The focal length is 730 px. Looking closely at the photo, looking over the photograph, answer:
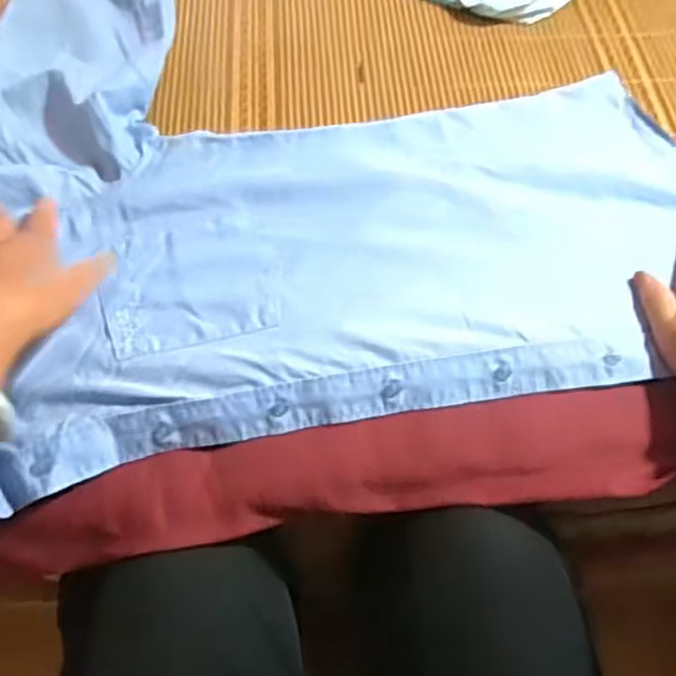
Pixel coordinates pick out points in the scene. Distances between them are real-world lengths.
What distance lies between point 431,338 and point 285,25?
1.277ft

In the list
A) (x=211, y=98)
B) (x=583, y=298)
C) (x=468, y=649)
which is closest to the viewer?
(x=468, y=649)

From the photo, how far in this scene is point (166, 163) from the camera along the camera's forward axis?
1.967 ft

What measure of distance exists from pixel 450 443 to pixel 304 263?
0.17m

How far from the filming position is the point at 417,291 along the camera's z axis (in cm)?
55.1

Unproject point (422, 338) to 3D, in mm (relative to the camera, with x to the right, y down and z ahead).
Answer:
(59, 0, 525)

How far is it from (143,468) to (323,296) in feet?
0.58

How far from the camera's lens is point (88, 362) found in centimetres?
50.8

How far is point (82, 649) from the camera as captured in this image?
0.48 meters

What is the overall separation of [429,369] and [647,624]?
57.7 centimetres

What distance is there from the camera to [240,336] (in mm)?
522

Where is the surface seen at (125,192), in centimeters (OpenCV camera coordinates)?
(-17.6, -12.0, 59.1)

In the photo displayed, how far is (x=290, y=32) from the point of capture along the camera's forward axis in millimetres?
719

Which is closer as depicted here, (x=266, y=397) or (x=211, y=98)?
(x=266, y=397)

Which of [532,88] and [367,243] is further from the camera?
[532,88]

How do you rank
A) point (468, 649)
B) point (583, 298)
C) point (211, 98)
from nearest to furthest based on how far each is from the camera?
point (468, 649)
point (583, 298)
point (211, 98)

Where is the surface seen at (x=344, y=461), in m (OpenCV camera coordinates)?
(0.003, 0.084, 0.500)

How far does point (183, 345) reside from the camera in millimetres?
518

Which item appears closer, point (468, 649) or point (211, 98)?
point (468, 649)

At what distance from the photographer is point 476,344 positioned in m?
0.52

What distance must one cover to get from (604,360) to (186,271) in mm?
314

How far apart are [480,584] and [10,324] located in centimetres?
33.8

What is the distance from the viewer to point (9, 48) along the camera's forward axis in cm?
67.4
